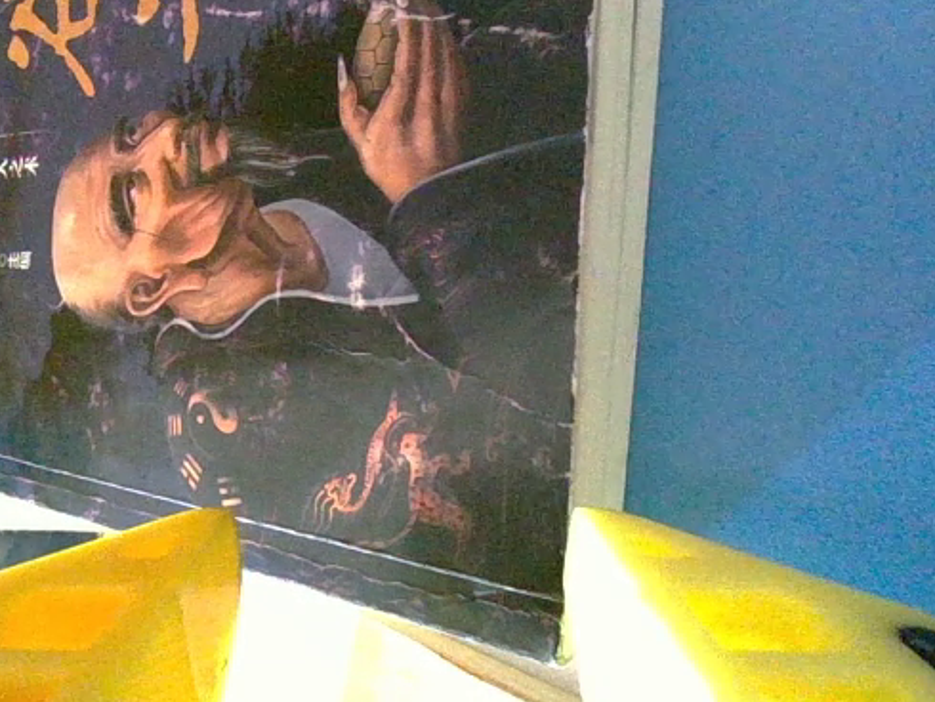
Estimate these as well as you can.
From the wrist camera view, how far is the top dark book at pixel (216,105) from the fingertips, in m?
0.086
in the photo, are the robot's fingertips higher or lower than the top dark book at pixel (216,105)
lower
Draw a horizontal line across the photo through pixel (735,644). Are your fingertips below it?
no
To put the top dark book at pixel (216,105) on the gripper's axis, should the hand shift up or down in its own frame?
up
